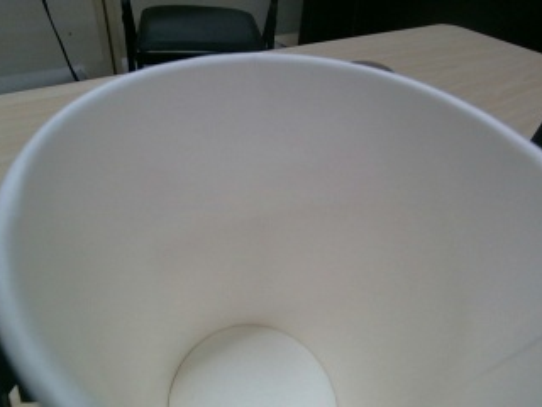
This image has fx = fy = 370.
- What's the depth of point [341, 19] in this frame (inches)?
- 49.9 inches, roughly.
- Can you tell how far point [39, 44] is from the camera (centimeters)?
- 112.5 centimeters.
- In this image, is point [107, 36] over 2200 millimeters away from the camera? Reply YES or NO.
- NO
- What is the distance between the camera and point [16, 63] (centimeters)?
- 111.9 centimeters or so.
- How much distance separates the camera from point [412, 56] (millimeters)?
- Looks like 427 millimeters.
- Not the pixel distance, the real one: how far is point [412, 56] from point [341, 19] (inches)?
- 37.8 inches
